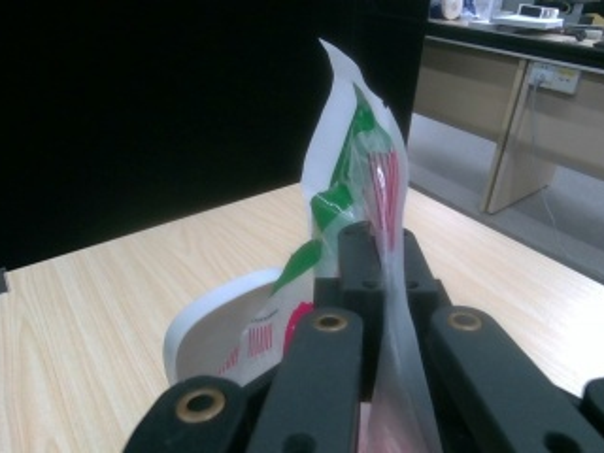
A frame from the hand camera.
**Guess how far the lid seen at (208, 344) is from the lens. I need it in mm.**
179

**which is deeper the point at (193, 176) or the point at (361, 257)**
point at (193, 176)

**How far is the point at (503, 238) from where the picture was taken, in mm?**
535

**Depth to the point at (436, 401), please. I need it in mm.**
68

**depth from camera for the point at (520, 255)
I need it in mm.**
503

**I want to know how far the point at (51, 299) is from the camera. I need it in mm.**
434

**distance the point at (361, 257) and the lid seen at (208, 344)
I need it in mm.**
111

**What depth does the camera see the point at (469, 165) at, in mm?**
2235

